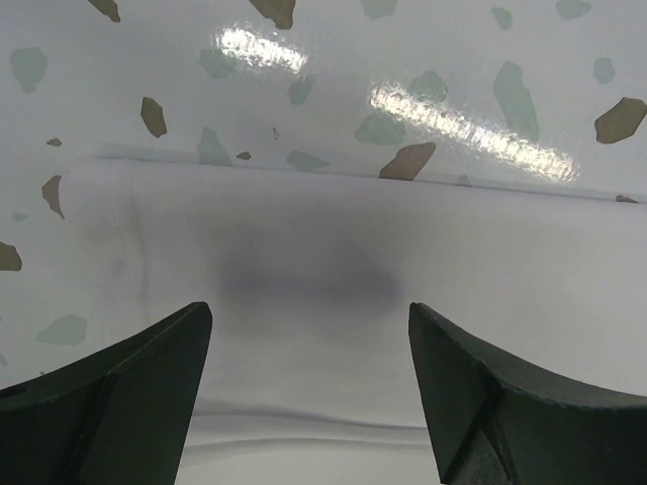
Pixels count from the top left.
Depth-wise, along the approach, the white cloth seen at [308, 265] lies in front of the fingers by 0.021 metres.
